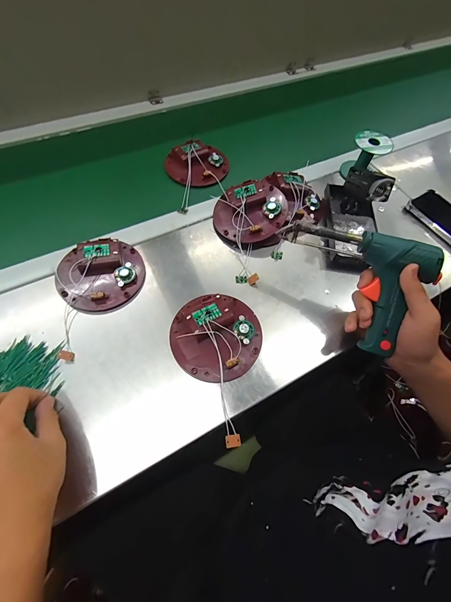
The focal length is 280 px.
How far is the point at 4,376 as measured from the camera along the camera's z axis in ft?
1.101

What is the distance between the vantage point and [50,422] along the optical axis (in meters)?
0.296

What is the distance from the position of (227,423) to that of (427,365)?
24.8cm

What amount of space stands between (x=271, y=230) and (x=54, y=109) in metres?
1.145

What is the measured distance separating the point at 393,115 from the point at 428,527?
3.590 ft

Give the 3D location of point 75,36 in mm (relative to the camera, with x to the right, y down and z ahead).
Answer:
(-470, -831, 873)

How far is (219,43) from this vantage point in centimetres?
110.0

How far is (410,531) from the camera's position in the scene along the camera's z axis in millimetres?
207

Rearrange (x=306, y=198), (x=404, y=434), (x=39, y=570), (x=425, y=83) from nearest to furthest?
(x=39, y=570), (x=306, y=198), (x=404, y=434), (x=425, y=83)

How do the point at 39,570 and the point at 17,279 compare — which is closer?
the point at 39,570

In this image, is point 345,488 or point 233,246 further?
point 233,246

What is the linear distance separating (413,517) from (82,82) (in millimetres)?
1401

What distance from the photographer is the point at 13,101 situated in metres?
1.020

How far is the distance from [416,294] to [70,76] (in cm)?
128.1

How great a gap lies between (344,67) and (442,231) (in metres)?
0.625

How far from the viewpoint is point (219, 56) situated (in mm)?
1182

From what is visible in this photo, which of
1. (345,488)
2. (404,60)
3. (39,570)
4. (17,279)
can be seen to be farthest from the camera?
(404,60)

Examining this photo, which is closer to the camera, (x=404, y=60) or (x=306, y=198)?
(x=306, y=198)

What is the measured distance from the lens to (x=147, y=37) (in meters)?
0.837

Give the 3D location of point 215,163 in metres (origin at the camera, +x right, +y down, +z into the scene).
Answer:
(-0.019, -0.269, 0.543)

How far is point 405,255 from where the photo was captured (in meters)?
0.315

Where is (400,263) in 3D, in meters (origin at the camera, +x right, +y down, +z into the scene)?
(0.201, -0.043, 0.319)

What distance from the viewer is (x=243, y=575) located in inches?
12.53
